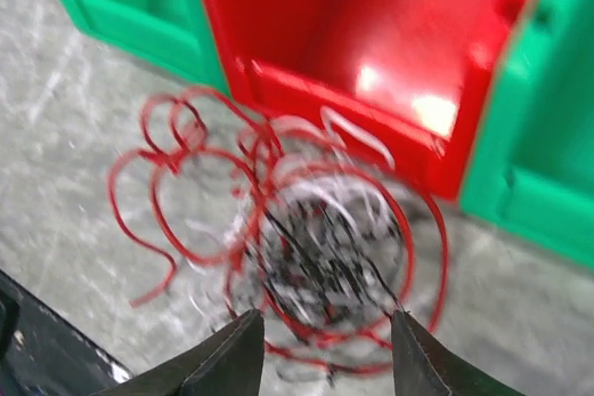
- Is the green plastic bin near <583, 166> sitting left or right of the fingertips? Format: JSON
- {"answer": "right"}
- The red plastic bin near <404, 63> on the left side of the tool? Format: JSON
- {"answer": false}
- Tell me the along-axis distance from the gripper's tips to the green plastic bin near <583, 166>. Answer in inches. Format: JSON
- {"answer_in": 2.8}
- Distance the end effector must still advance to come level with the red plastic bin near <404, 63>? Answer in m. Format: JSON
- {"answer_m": 0.130}
